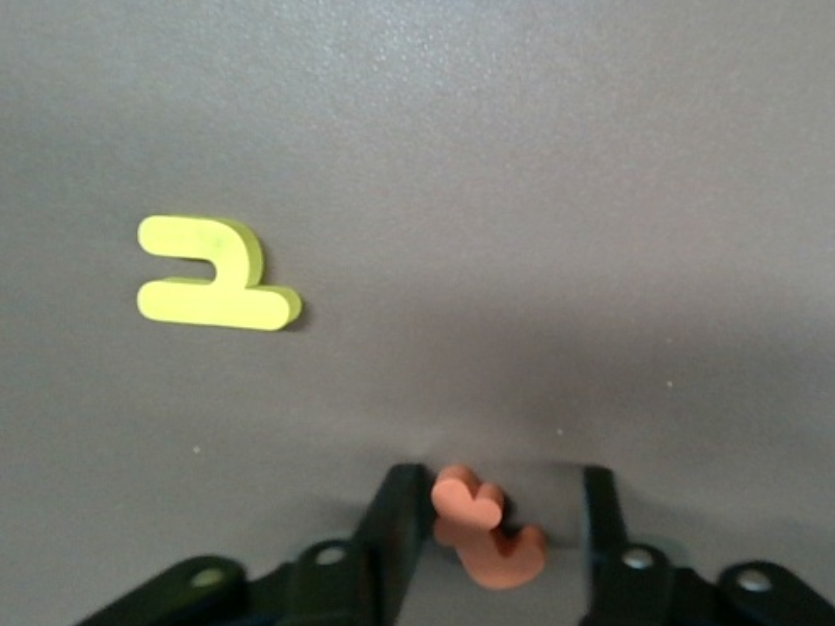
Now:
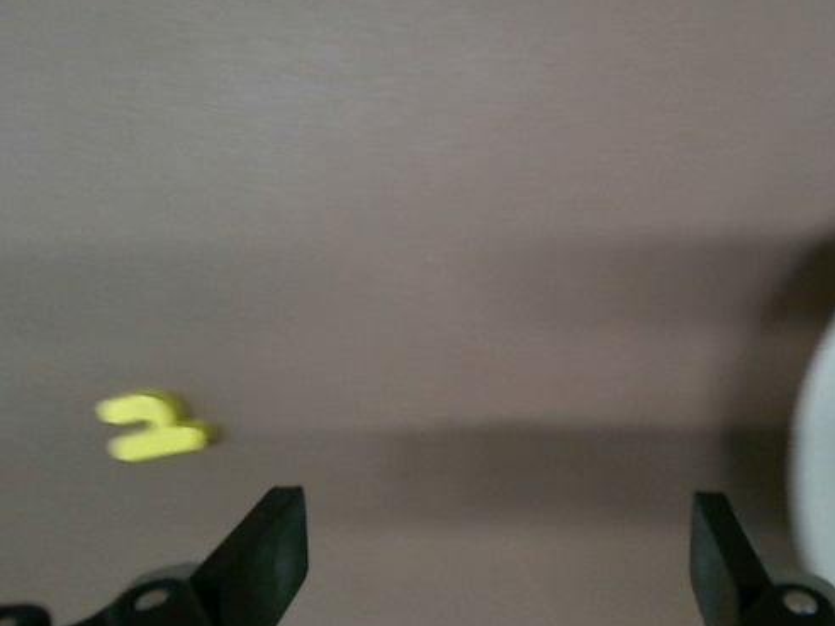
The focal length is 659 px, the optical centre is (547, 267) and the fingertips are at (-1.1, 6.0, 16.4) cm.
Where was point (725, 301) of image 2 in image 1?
out of view
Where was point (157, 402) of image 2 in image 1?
[238, 243]
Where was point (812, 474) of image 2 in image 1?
out of view
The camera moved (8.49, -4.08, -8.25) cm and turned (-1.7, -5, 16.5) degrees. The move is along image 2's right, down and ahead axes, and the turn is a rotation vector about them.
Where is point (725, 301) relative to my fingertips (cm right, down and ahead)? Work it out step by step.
Match in image 1: out of view, so can't triangulate
Estimated depth ≈ 22.2 cm
Right of the camera = (x − centre x) × depth / focal length = (725 − 547) × 22.2 / 659 = 6.0 cm
Down from the camera = (y − centre y) × depth / focal length = (301 − 267) × 22.2 / 659 = 1.1 cm
Offset = (right, down, depth) − fingertips = (6.0, 1.1, 22.2) − (-1.1, 6.0, 16.4) = (7.1, -4.9, 5.8) cm
Would closing now pinch that exact spot? no
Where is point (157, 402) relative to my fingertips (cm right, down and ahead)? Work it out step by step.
Match in image 1: (238, 243)
Lens distortion: small
Without the rotation = (238, 243) rotated by (1.7, 5, -16.5) degrees = (308, 302)
Shift in x = 308 − 157 = 151 px
Pixels from centre = 308 − 547 = -239 px
Depth = (focal length × move right − pixels from centre × move ahead) / shift = (659 × 8.49 − (-239) × (-8.25)) / 151 = (5594.91 − 1971.75) / 151 = 3623.16 / 151 = 24.0 cm
Right of the camera ≈ -14.4 cm
Down from the camera ≈ 5.0 cm
Offset = (right, down, depth) − fingertips = (-14.4, 5.0, 24.0) − (-1.1, 6.0, 16.4) = (-13.3, -1.0, 7.6) cm
Would closing now pinch that exact spot? no
